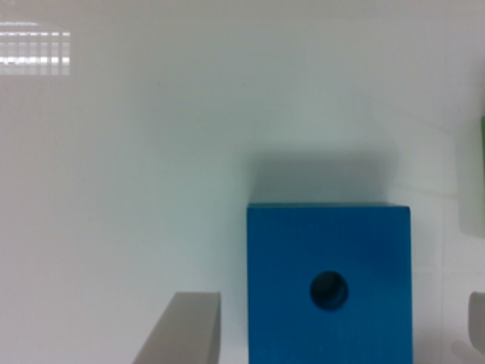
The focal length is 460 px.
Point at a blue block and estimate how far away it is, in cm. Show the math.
Position in the image: (356, 319)
Opposite edges: (249, 284), (411, 284)
Size in the image = 411 - 249 = 162 px
Actual size ≈ 6.8 cm
Distance = focal length * actual size / size in the image = 460 * 6.8 / 162 = 19.3 cm
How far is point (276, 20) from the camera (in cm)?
22.3
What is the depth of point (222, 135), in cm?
22.4
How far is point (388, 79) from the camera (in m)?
0.223
